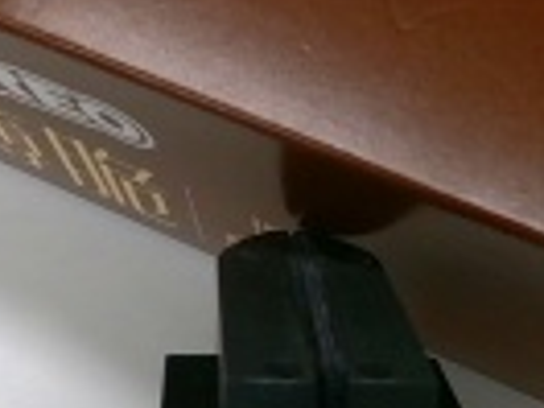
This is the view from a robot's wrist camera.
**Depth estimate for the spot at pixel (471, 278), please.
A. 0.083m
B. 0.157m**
A. 0.083m

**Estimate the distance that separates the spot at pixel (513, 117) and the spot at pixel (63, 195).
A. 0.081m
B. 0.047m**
A. 0.081m

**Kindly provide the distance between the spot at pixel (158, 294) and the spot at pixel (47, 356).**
0.019m.

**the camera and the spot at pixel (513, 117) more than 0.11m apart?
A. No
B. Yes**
A. No

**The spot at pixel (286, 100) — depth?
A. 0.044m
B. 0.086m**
B. 0.086m

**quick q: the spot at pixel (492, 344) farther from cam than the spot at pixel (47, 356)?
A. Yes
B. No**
B. No

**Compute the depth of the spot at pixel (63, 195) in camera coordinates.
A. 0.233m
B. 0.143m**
B. 0.143m

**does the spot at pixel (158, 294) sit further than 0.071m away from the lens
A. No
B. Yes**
B. Yes

